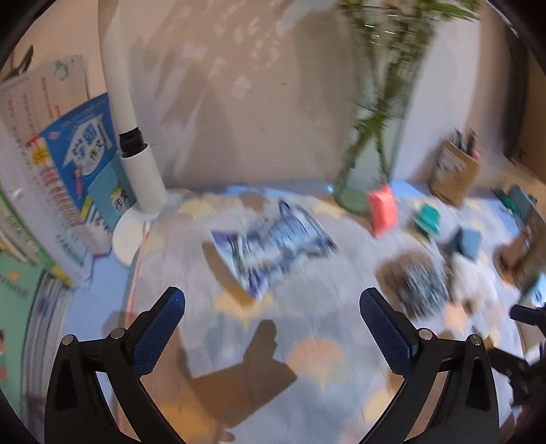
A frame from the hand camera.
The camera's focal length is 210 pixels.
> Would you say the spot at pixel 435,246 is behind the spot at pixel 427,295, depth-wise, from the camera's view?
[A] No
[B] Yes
[B] Yes
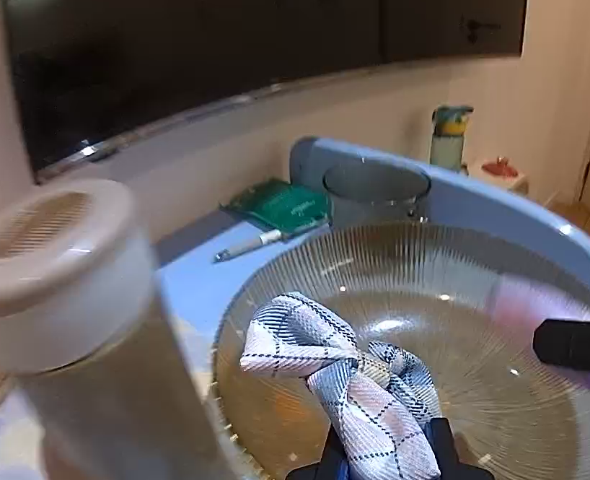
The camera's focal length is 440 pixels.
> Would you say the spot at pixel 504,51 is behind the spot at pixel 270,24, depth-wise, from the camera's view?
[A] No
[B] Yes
[B] Yes
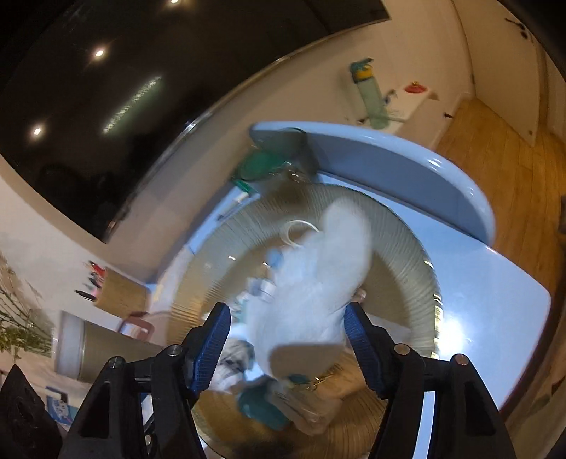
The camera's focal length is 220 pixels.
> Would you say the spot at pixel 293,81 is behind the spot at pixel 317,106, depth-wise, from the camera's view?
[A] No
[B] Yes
[A] No
